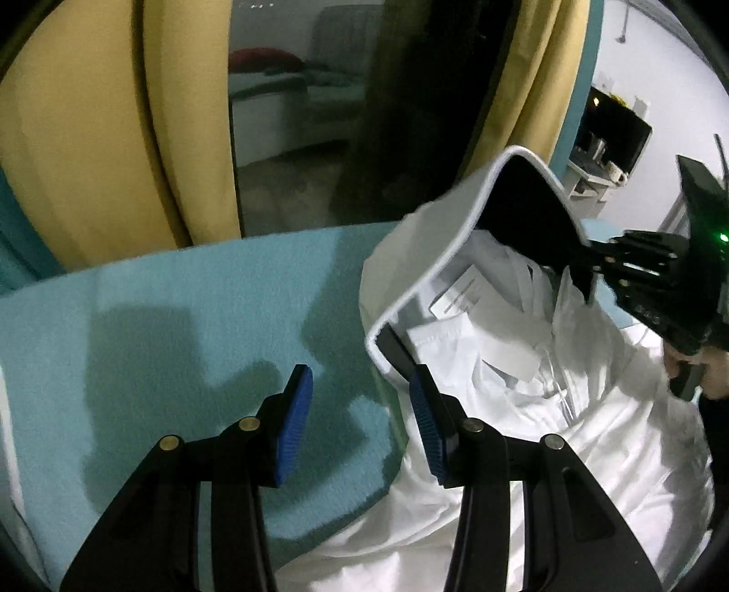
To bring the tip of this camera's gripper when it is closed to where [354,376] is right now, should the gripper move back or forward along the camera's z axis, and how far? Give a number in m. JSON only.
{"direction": "forward", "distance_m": 0.023}

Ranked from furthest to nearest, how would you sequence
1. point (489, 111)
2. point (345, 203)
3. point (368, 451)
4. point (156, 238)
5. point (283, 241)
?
point (345, 203), point (489, 111), point (156, 238), point (283, 241), point (368, 451)

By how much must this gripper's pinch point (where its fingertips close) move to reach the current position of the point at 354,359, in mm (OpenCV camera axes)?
(-5, 0, 29)

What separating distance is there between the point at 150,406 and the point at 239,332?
0.073 metres

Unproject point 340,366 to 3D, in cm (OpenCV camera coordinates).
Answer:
(-1.3, 3.8, 15.5)

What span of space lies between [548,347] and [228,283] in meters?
0.235

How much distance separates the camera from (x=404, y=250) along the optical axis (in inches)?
5.69

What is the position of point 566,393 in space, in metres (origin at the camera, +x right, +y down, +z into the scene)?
(0.147, 0.067, 0.155)

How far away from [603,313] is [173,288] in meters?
0.354

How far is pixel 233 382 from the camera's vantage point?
137mm

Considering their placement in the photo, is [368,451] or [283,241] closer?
[368,451]

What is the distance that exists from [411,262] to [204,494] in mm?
158

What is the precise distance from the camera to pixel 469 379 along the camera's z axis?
14.3 cm

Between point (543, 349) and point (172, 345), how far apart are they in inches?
9.90

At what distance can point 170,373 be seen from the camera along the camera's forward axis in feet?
0.425

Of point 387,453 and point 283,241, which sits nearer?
point 387,453

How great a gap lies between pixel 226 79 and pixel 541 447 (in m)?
0.274

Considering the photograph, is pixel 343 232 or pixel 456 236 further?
pixel 343 232

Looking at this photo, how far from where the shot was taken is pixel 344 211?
104.3cm

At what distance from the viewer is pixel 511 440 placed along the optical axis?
0.073m

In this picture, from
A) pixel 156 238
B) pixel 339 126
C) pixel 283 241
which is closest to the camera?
pixel 283 241

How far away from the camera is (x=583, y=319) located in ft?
0.615

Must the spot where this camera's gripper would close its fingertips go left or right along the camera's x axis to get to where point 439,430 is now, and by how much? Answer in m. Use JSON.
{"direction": "right", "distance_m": 0.024}

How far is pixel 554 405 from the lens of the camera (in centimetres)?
14.6

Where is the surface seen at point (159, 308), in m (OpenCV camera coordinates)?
(-0.135, 0.006, 0.152)

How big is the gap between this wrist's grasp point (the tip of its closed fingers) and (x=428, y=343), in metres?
0.040

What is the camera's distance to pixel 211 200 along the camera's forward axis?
0.714ft
